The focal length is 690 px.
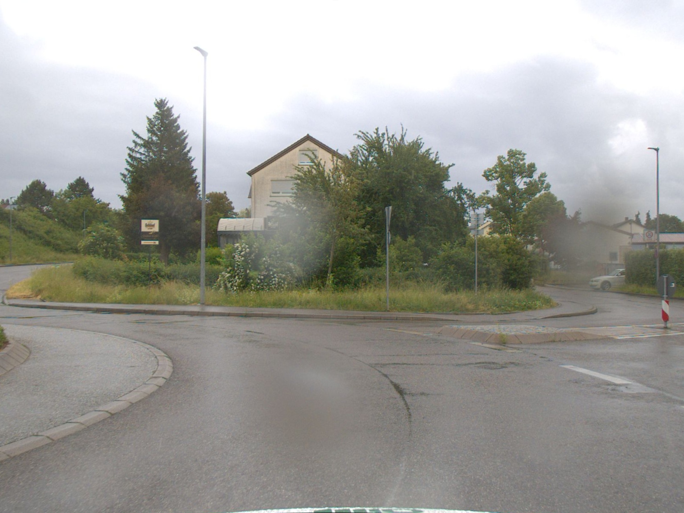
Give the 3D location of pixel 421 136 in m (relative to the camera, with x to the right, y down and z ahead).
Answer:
(4.33, -6.20, 37.45)

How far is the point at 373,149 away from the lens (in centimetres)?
3408

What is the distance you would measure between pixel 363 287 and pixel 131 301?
8985 millimetres

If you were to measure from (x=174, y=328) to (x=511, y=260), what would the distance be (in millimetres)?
19774

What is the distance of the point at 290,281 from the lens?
27.4m

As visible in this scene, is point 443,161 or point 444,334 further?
point 443,161

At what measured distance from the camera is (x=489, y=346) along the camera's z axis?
12.5 meters

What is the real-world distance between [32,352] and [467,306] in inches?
648

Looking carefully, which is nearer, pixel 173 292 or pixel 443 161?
pixel 173 292

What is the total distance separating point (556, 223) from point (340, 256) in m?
40.7

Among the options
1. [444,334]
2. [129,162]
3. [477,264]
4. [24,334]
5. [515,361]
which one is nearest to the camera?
[515,361]

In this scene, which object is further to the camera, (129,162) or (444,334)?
(129,162)

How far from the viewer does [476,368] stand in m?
9.86

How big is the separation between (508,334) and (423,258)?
19.5 metres

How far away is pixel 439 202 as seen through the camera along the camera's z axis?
3600cm

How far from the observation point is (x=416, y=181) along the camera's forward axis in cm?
3284

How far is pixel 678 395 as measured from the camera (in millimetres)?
8225

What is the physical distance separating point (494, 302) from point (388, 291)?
3.99 m

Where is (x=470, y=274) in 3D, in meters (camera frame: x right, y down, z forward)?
(5.48, 0.73, 29.44)

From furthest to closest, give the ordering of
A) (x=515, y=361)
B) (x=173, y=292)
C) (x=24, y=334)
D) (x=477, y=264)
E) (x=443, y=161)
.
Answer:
(x=443, y=161) > (x=477, y=264) > (x=173, y=292) > (x=24, y=334) > (x=515, y=361)

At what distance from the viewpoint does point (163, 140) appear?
79.4 meters

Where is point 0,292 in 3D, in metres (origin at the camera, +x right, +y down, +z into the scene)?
(-17.56, 1.76, 35.23)

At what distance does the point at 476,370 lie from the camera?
31.8 feet
